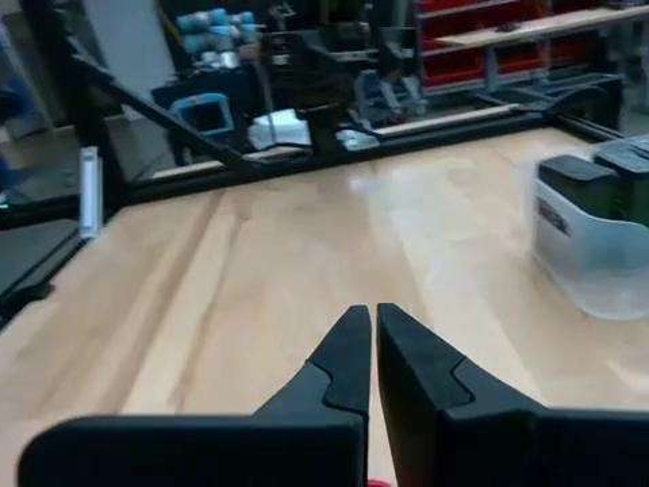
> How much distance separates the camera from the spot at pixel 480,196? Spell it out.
Fifty-two centimetres.
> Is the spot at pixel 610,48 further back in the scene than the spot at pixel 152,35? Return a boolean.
False
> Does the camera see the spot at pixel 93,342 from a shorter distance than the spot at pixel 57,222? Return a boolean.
True
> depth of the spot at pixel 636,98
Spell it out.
Three hundred forty-two centimetres.
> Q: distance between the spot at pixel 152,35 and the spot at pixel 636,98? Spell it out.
Four hundred forty-five centimetres.
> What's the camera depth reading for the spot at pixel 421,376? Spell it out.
Seven centimetres.
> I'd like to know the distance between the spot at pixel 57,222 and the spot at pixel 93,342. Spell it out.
Fifty centimetres.
